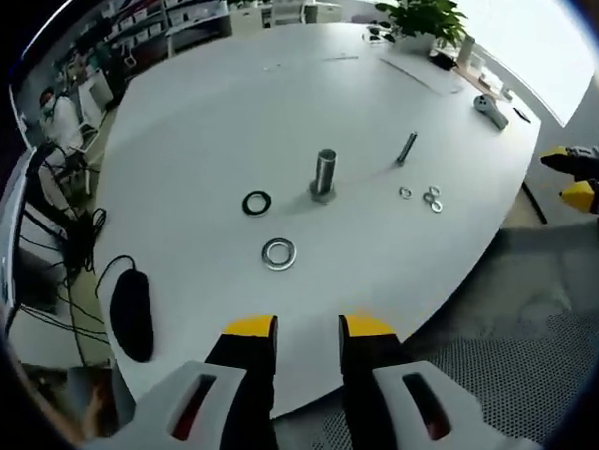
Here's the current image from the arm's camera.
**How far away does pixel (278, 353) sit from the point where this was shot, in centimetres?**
17.6 centimeters

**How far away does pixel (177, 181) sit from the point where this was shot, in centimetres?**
26.3 centimeters

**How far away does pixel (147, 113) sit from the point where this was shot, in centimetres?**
35.9 centimeters

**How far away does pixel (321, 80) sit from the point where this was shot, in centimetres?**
38.0 centimeters

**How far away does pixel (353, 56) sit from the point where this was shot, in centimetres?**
46.8 centimeters

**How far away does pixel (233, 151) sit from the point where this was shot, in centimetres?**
28.4 centimeters

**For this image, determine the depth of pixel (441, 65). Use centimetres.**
52.8 centimeters

